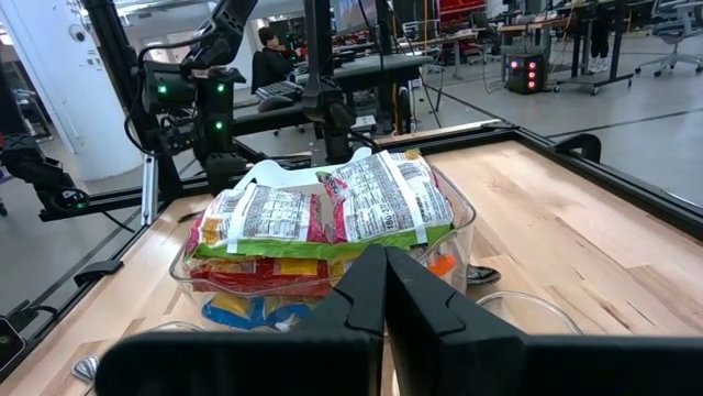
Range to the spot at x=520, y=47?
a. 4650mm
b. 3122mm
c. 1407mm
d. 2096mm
a
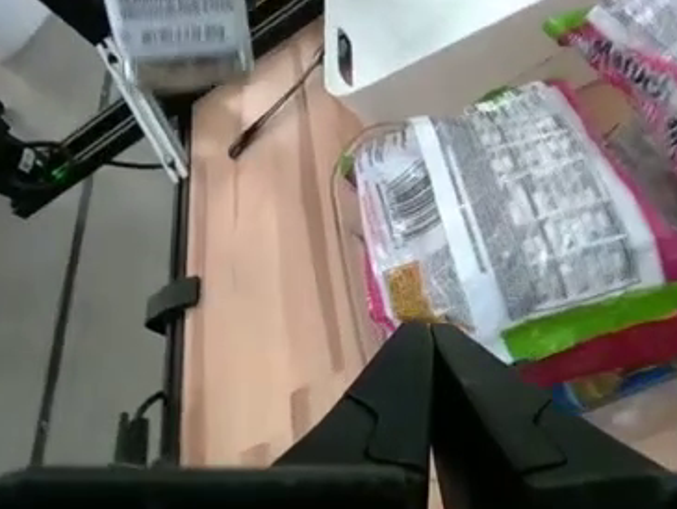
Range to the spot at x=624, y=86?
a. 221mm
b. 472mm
a
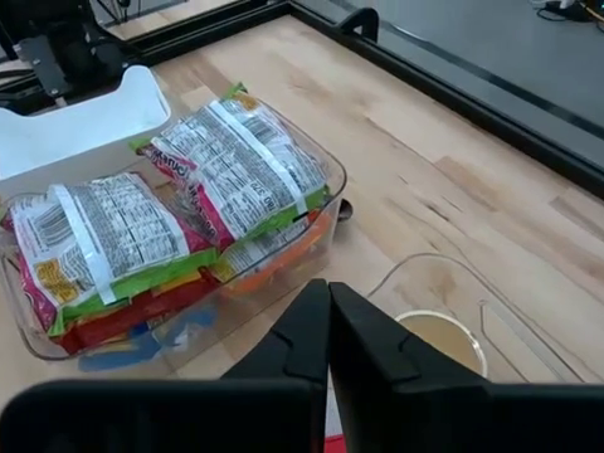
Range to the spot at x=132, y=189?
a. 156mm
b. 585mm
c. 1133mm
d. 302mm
d
